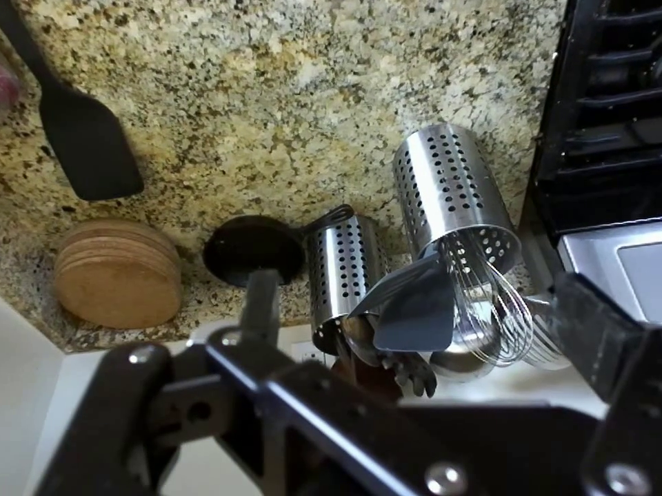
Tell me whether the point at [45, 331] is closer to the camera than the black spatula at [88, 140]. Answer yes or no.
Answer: No.
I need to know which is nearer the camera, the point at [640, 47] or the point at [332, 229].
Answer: point at [640, 47]
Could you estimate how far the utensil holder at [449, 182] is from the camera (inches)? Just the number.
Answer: 22.9
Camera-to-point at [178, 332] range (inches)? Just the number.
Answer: 32.0
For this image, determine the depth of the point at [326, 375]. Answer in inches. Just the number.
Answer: 3.7
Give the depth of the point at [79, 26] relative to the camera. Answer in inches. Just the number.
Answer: 20.6
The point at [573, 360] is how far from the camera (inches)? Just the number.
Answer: 5.8
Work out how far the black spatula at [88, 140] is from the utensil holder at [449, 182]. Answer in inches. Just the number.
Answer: 17.3
